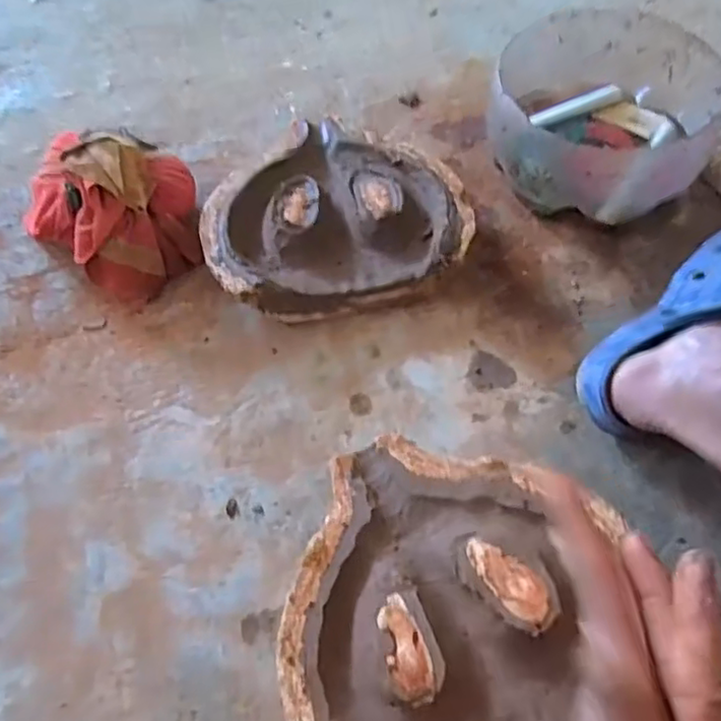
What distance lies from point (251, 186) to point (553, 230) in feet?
1.114

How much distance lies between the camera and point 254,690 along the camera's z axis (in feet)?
1.720

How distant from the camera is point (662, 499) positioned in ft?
1.897

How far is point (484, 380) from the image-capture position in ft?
2.142

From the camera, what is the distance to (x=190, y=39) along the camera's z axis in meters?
0.956

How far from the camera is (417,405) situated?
0.644 m

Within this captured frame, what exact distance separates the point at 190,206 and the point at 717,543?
0.614 m

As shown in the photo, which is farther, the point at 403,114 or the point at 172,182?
the point at 403,114

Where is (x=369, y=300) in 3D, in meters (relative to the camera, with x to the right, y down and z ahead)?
(0.009, -0.062, 0.686)

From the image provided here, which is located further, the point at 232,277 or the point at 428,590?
the point at 232,277

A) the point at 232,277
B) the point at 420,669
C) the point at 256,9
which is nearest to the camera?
the point at 420,669

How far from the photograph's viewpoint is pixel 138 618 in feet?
1.820

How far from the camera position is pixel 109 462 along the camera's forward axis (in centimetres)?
62.3

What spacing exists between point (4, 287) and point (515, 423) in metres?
0.566

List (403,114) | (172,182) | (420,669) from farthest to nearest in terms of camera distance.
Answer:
(403,114), (172,182), (420,669)

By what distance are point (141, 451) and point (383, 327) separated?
0.868 ft

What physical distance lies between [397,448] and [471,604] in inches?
5.45

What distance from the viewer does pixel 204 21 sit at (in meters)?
0.976

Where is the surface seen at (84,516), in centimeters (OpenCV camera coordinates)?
(-24.6, 13.9, 59.5)

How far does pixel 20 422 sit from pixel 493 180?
1.881 feet

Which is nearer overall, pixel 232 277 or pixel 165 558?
pixel 165 558

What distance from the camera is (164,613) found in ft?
1.822

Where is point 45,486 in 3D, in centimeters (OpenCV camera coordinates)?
(-28.9, 11.6, 61.1)
